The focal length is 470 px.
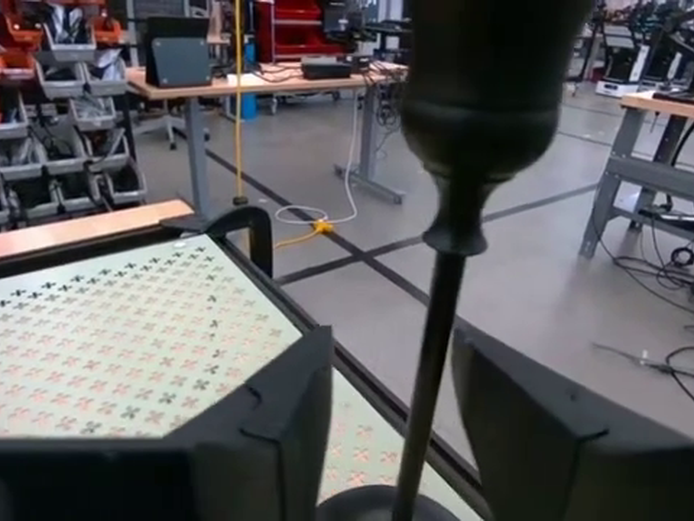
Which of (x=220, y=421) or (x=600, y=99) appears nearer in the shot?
(x=220, y=421)

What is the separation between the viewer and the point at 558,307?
82.23 inches

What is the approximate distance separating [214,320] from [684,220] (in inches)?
106.81

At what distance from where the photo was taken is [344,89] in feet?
8.116

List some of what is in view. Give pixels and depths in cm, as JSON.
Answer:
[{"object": "candle stick holder", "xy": [437, 326], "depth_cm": 9.1}]

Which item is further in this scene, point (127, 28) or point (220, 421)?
point (127, 28)

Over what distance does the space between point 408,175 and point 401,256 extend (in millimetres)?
1226

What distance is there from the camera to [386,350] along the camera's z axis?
5.744 ft

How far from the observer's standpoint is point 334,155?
3792 mm

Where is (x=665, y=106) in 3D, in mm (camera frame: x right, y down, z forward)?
(1365, -659, 2002)

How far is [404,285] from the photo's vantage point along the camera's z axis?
7.056 ft

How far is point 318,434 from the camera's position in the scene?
3.32 inches

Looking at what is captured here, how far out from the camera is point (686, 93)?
87.18 inches

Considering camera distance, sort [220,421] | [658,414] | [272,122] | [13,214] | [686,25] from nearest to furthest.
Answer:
[220,421] < [658,414] < [13,214] < [686,25] < [272,122]

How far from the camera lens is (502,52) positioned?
0.067 m

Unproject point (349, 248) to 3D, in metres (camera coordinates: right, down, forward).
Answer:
(0.011, -0.063, 2.439)

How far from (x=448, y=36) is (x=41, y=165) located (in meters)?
2.179

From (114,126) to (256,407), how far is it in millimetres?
2196
